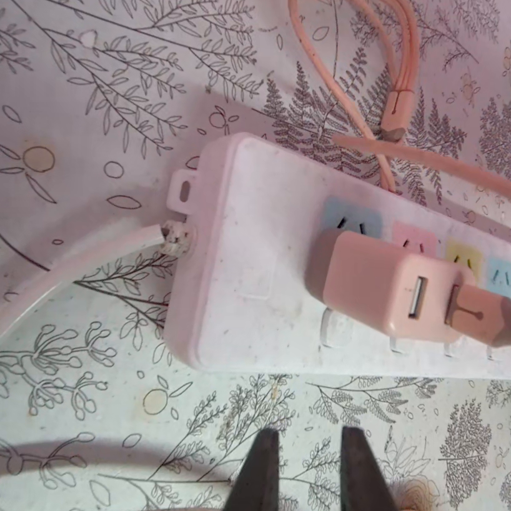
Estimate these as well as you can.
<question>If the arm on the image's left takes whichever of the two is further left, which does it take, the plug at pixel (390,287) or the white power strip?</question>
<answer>the white power strip</answer>
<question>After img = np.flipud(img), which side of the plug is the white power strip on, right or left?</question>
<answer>left</answer>
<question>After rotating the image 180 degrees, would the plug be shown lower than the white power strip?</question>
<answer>no</answer>
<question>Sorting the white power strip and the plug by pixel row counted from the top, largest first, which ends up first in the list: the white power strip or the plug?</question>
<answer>the plug</answer>
